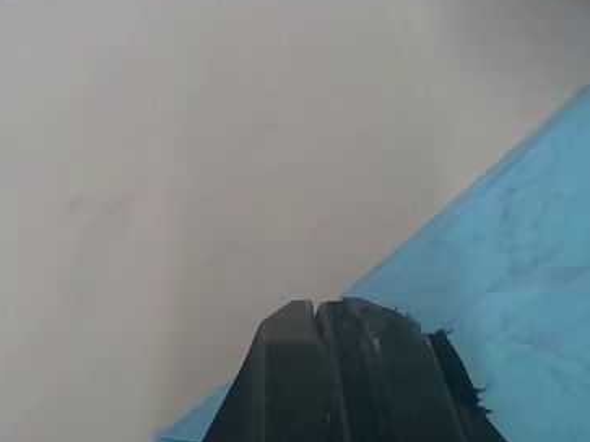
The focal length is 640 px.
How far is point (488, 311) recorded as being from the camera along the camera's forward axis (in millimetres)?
98

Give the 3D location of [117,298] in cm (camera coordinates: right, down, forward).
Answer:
(-3.4, 1.5, 12.0)

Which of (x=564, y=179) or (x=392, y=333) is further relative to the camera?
(x=564, y=179)

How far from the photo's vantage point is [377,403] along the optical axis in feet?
0.211

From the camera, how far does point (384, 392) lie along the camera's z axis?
66 mm

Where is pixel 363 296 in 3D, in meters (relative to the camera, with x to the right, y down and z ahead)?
(0.011, 0.013, 0.105)

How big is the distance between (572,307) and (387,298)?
0.090 ft

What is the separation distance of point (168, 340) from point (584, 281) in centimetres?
6.8

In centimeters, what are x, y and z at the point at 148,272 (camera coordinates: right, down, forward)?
(-2.8, 1.0, 12.1)

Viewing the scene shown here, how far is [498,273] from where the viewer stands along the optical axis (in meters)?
0.100

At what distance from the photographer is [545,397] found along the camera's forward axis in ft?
0.293

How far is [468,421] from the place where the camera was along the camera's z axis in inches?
2.56

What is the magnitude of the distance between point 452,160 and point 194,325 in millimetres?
56

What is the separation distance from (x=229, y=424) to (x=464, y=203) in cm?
6.5

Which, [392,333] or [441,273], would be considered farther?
[441,273]

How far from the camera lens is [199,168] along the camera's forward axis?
0.135 m

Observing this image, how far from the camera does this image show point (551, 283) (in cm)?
9.8

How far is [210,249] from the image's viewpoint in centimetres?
12.1

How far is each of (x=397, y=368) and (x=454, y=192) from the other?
0.176 feet
